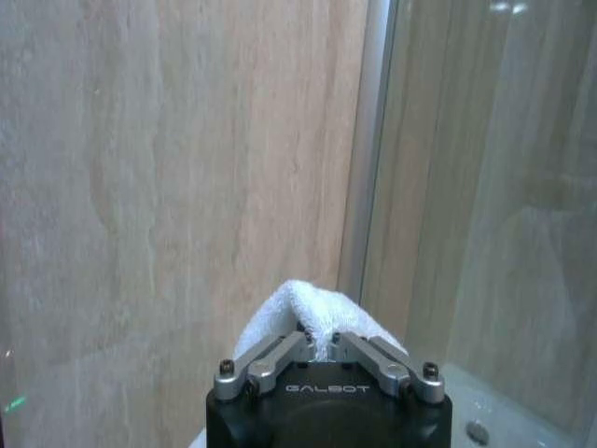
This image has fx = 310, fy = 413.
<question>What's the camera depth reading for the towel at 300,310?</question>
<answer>174 mm</answer>
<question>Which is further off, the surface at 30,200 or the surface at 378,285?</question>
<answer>the surface at 378,285</answer>
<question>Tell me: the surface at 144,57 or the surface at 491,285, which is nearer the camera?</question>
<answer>the surface at 144,57</answer>
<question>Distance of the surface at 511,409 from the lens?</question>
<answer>417 mm</answer>
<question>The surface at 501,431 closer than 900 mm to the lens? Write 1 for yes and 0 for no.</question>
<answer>1</answer>
